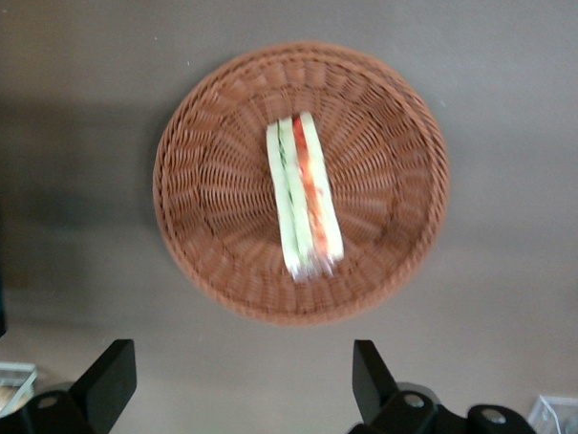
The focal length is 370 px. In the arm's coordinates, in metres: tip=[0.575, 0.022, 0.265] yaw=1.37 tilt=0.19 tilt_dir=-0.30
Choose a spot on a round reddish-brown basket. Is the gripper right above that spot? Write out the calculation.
Round reddish-brown basket: at (379, 133)
Where the gripper would land: (266, 192)
Error right in the image ≈ 0.119 m
Error up in the image ≈ 0.063 m
Image right, in the arm's axes = (cos(yaw), sin(yaw)) = (cos(1.37), sin(1.37)) = (0.199, 0.980)
Image up, in the arm's axes = (-sin(yaw), cos(yaw)) = (-0.980, 0.199)
Move = error right * image right + error up * image up = 0.119 * (0.199, 0.980) + 0.063 * (-0.980, 0.199) = (-0.038, 0.129) m
Goal = tip + move = (0.575, 0.022) + (-0.038, 0.129) = (0.537, 0.151) m
Length of the move = sqrt((-0.038)^2 + 0.129^2) = 0.134 m
Lined up (within 0.02 m)? 0.134 >= 0.02, so no
